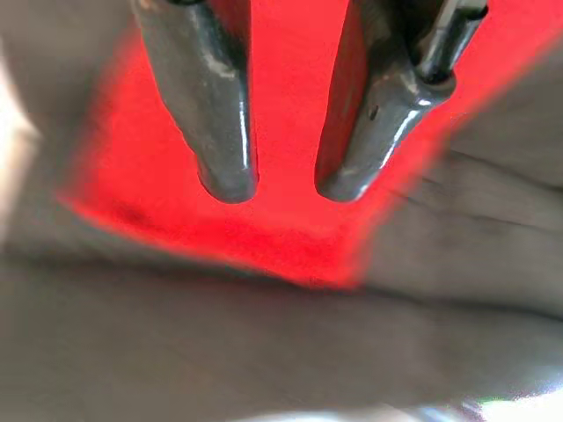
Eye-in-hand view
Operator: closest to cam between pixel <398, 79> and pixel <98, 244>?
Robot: pixel <398, 79>
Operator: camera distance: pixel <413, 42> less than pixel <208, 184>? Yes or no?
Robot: yes
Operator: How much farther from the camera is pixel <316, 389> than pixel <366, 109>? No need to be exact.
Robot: 393 mm
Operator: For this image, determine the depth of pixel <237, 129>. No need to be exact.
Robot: 65 mm
